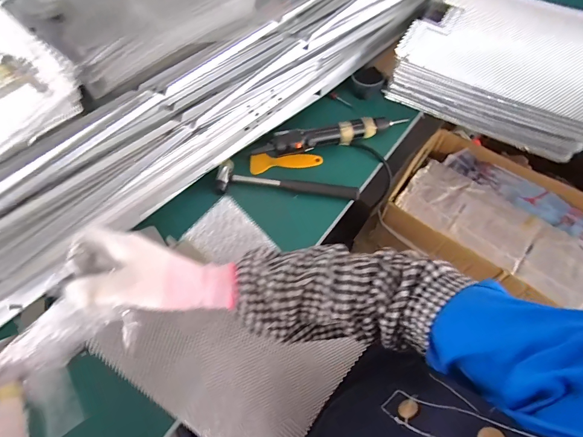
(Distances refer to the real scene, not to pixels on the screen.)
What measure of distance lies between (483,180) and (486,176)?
0.059 ft

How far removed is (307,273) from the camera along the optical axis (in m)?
0.349

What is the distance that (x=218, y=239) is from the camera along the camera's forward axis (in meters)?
0.480

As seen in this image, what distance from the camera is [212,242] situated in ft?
1.566

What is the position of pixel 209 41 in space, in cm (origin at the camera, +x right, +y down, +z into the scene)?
(-14.5, -31.1, 59.0)

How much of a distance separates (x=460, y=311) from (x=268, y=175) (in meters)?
0.409

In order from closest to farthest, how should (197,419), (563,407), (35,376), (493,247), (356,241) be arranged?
(563,407)
(35,376)
(197,419)
(493,247)
(356,241)

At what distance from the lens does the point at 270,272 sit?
34.0cm

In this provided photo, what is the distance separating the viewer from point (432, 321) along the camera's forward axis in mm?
301

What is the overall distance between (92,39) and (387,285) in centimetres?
58.6

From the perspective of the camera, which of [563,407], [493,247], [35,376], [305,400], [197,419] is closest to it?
[563,407]

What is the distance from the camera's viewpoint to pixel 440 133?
0.763 metres

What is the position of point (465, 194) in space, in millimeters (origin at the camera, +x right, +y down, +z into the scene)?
(387, -53, 746)

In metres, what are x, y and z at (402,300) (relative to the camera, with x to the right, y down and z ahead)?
(0.108, 0.080, 0.325)

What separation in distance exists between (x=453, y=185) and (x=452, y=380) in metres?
0.573

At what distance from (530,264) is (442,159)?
28.5 centimetres

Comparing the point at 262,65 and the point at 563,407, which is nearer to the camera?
the point at 563,407

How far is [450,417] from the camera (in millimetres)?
231

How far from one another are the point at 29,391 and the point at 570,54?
88.8 cm

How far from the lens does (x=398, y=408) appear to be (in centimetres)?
26.5

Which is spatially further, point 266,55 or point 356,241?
point 356,241

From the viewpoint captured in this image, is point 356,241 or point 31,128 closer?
point 31,128

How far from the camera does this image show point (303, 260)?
1.205 feet
